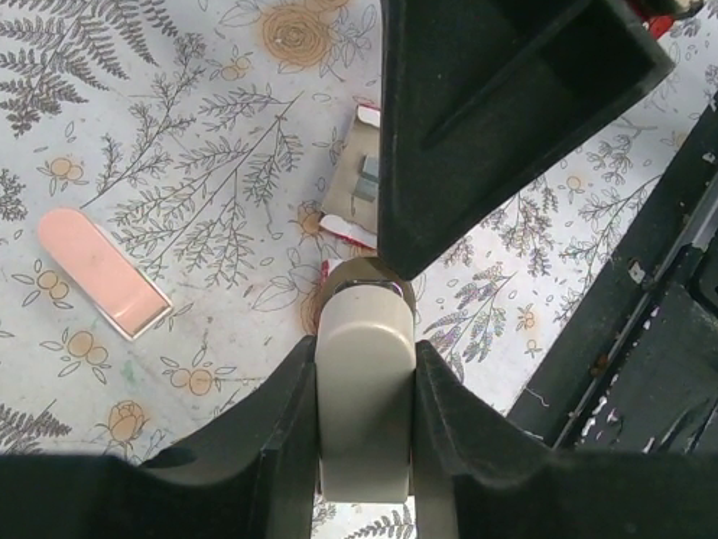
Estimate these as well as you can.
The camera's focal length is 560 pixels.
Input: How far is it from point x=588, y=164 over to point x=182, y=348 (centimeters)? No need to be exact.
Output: approx. 27cm
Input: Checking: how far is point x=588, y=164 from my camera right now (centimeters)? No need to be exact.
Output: approx. 35cm
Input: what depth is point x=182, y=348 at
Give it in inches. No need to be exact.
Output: approx. 11in
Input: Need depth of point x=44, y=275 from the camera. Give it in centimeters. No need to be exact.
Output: approx. 28cm
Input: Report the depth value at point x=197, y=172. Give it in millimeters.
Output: approx. 310mm
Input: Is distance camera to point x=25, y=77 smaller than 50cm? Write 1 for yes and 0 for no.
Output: 1
